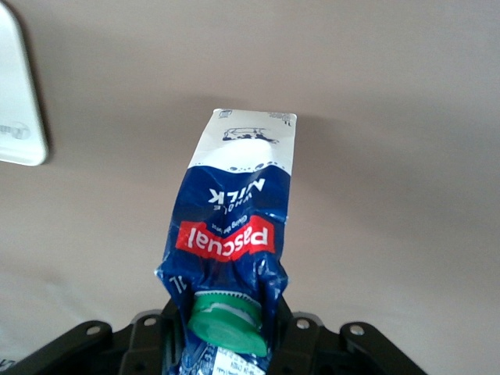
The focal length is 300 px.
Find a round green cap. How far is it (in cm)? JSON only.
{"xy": [224, 320], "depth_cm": 12.1}
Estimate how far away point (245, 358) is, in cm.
16.5
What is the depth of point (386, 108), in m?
0.346
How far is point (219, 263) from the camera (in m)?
0.139
